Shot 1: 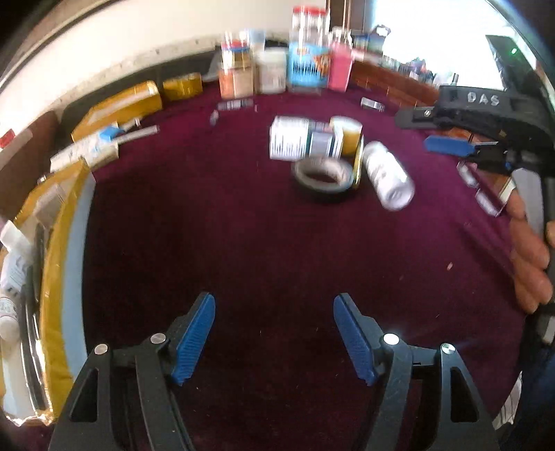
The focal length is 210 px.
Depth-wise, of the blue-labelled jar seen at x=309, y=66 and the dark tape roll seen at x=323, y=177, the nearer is the dark tape roll.
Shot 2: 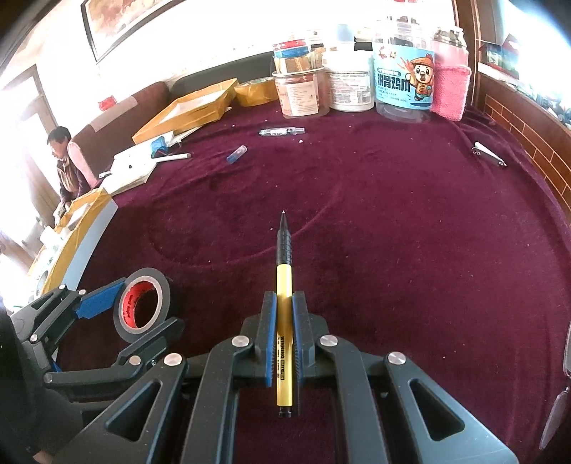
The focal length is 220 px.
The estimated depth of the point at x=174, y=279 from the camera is 16.1 cm.
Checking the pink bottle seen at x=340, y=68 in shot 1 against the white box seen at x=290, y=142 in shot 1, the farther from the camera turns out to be the pink bottle.
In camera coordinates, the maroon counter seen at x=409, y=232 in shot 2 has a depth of 14.7 cm.
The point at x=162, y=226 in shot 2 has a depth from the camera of 20.8 cm.
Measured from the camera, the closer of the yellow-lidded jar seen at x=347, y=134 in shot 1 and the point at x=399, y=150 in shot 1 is the yellow-lidded jar seen at x=347, y=134 in shot 1.
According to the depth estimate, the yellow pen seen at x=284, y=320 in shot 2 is 10.4 cm from the camera.
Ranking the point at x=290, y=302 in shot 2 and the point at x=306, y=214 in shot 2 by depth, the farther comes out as the point at x=306, y=214 in shot 2.
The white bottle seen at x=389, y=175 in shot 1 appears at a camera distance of 16.4 cm.
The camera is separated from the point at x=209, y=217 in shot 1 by 17.0 cm.
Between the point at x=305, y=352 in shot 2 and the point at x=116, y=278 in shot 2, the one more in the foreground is the point at x=305, y=352 in shot 2.
